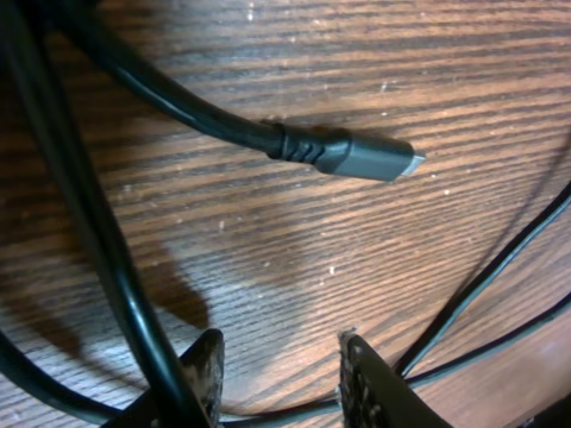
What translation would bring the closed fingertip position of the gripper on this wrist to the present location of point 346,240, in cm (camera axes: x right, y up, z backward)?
(1.7, 2.7, -1.2)

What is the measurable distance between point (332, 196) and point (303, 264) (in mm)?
20

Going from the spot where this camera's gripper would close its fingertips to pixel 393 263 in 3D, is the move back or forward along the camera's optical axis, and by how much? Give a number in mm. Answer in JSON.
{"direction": "forward", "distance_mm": 27}

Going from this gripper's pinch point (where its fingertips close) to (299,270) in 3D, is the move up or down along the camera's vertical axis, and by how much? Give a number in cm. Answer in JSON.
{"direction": "up", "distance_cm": 1.9}

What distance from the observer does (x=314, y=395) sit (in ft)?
0.457

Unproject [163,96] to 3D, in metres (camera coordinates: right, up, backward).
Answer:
(-0.021, 0.020, -0.066)

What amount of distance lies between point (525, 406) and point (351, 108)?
30.9 cm

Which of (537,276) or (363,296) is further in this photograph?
(537,276)

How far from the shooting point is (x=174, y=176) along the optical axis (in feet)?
0.248

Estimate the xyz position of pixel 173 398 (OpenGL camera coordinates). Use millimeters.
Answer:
(-18, -29, -61)

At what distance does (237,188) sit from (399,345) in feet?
0.339

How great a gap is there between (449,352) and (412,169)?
112mm

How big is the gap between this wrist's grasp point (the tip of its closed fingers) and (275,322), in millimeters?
16

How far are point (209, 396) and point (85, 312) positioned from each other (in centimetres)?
3.2

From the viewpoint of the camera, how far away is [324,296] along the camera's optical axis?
0.376 feet

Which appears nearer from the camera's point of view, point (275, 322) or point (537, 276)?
point (275, 322)

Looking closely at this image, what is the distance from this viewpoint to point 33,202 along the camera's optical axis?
66mm

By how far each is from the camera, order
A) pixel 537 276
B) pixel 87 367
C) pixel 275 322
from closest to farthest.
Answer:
pixel 87 367, pixel 275 322, pixel 537 276

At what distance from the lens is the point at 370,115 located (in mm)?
90

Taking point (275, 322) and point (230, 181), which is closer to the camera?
point (230, 181)

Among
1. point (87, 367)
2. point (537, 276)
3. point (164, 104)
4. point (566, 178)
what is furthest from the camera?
point (537, 276)

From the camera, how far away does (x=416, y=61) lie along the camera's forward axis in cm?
8.8

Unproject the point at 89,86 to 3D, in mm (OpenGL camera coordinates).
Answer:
(-31, 21, -62)

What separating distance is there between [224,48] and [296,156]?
0.026m

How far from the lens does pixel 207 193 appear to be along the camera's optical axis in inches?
3.18

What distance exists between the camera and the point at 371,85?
0.086m

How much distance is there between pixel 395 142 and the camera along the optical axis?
0.095 meters
